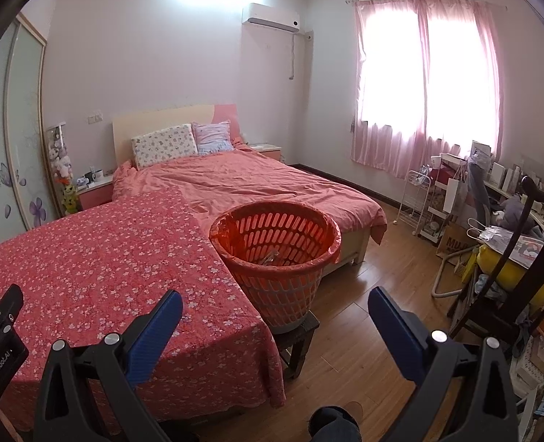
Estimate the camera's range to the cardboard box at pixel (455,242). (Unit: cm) 137.7 cm
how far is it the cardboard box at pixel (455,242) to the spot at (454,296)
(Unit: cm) 50.7 cm
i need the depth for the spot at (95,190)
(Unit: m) 1.631 m
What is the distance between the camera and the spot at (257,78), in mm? 2527 mm
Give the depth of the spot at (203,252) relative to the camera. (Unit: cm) 38.3 cm
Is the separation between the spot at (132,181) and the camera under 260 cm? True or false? true
